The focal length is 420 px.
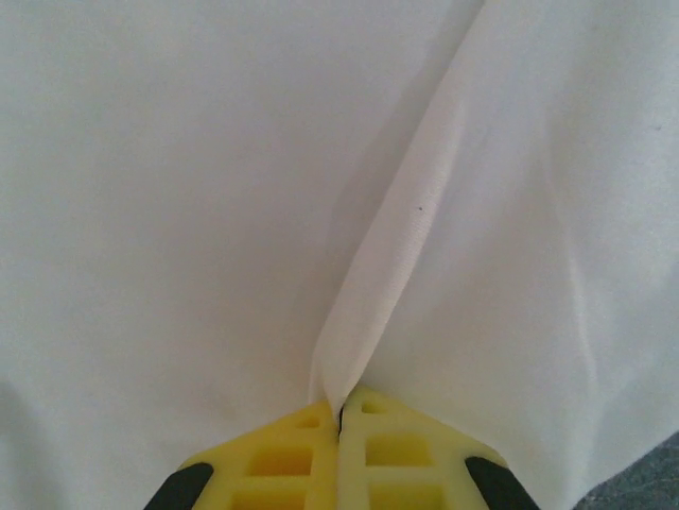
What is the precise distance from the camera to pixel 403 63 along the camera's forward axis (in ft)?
0.25

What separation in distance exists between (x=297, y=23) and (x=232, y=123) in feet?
0.07

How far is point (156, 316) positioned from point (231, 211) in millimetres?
31

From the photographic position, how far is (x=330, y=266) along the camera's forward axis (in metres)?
0.09

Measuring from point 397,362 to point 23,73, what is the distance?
95mm

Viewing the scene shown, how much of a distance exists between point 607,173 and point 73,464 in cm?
14.3

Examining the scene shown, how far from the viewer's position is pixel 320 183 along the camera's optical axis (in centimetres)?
8.4

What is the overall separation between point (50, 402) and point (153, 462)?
0.03 metres

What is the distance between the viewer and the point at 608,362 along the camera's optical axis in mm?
92

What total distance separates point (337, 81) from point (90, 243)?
0.06 m

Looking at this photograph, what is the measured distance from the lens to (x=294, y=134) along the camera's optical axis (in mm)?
81

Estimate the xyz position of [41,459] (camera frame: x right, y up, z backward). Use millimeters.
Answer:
(-76, -53, -108)

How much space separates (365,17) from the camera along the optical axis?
0.07 meters

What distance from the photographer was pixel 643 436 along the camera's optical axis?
0.10 metres

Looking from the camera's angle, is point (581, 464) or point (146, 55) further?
point (581, 464)

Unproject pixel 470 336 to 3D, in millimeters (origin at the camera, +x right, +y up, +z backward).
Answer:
(30, -18, -93)

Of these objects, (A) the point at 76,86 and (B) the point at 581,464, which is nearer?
(A) the point at 76,86

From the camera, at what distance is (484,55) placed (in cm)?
7.5

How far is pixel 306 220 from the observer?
0.09m

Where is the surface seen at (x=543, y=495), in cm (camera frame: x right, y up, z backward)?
(5.3, -6.0, -10.4)
